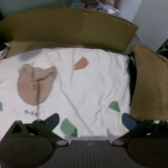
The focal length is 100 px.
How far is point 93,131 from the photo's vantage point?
0.990ft

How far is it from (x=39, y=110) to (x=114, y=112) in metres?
0.274

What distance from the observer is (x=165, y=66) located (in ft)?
1.089

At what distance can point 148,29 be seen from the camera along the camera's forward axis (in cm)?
33.0

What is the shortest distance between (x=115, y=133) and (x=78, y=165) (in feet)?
1.051

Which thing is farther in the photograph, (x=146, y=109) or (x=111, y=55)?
(x=111, y=55)

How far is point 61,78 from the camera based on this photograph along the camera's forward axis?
1.218 feet

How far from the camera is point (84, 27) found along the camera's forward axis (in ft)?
1.151

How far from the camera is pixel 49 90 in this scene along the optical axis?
1.134 ft

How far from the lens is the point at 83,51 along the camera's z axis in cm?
43.4

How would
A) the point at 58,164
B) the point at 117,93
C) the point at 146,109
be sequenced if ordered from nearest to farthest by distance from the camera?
the point at 58,164 → the point at 146,109 → the point at 117,93

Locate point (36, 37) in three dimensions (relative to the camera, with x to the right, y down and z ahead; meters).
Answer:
(-0.257, -0.251, 0.431)

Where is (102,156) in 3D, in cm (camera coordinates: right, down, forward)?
(1.0, 4.0, 4.1)

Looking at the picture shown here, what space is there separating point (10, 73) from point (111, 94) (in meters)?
0.467

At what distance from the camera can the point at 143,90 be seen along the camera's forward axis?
302mm

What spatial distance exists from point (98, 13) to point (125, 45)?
0.192 m

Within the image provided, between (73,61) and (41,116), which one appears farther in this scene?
(73,61)

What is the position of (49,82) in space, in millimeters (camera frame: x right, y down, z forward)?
(-133, -9, 358)

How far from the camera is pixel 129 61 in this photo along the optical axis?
40.3 cm

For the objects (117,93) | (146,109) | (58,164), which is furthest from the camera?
(117,93)

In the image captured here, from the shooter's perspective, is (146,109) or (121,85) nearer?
(146,109)

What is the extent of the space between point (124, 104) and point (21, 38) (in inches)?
25.17

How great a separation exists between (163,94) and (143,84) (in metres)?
0.112
